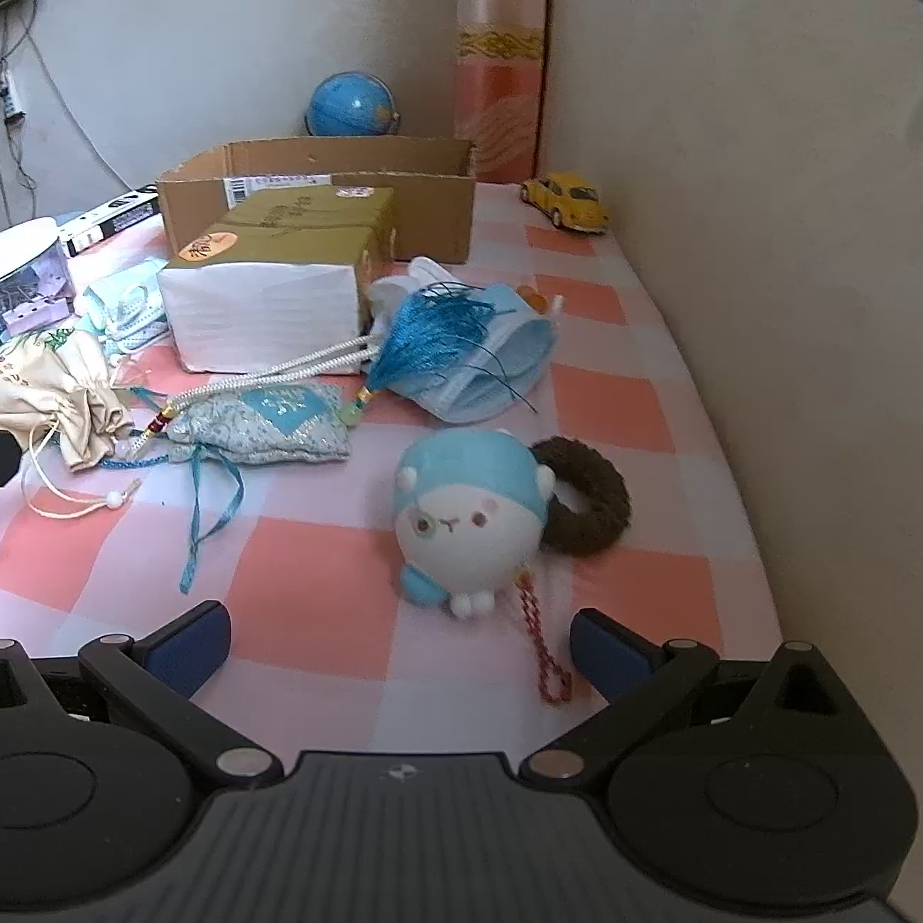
**3.1 centimetres wide hole, the blue-and-white plush toy at (473, 491) pass or not
Write 1 for yes and 0 for no.**
0

**What's the range from the camera to the blue-and-white plush toy at (473, 491)? Round it.**
14 centimetres

**Work out how far the yellow toy car at (568, 200) is from the camera's viewpoint. Round it.**
39 centimetres

